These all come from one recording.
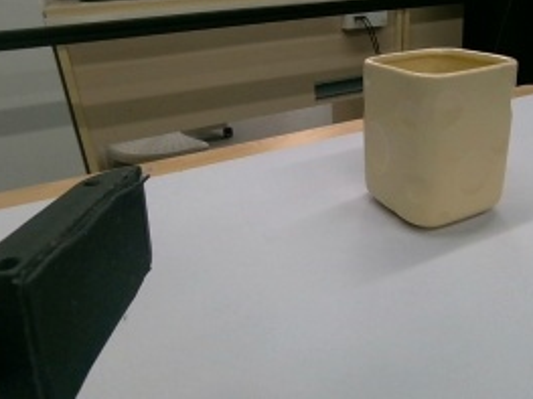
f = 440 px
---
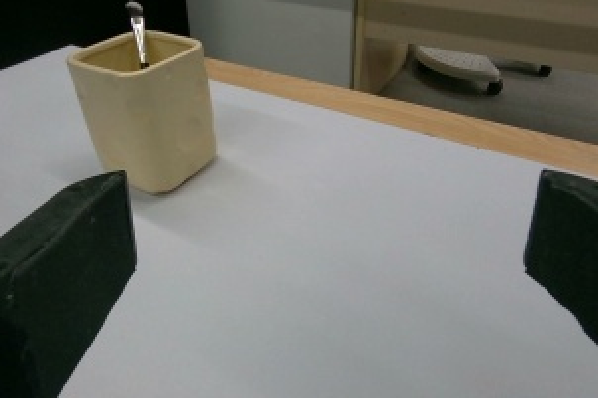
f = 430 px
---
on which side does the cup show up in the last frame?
Left
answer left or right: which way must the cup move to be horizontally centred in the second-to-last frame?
Left
